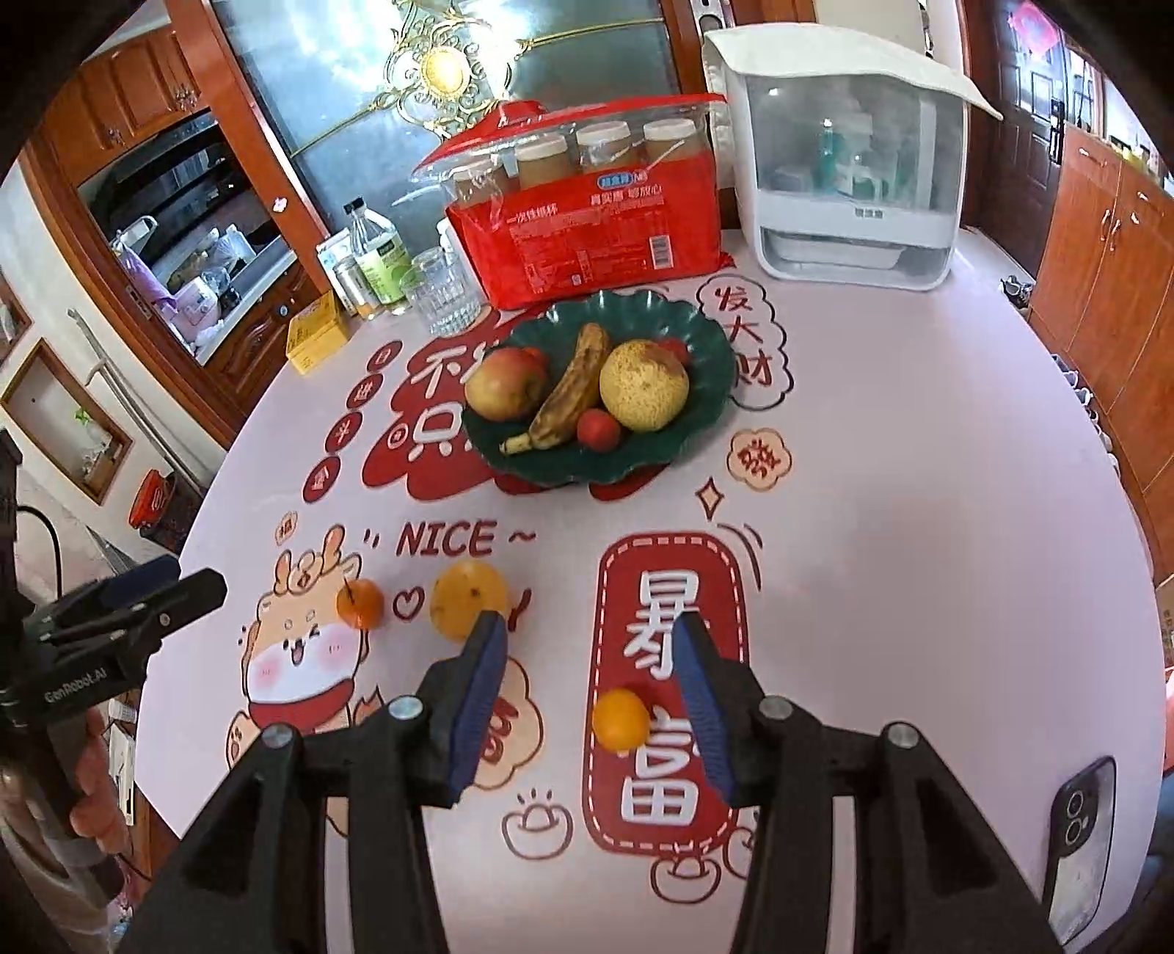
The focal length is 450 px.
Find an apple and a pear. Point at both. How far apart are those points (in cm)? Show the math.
Apple: pixel (505, 385), depth ≈ 34.2 cm
Pear: pixel (645, 384), depth ≈ 30.4 cm
Difference in the image plane ≈ 10.6 cm
Depth difference = 34.2 - 30.4 = 3.8 cm
Total distance = √(difference in the image plane² + depth difference²) = √(10.6² + 3.8²) = 11.3 cm
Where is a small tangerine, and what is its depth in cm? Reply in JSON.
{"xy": [359, 603], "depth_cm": 29.5}
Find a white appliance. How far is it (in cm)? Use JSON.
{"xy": [851, 169], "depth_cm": 29.2}
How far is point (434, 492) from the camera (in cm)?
37.6
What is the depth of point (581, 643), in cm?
27.6
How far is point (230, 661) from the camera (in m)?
0.333
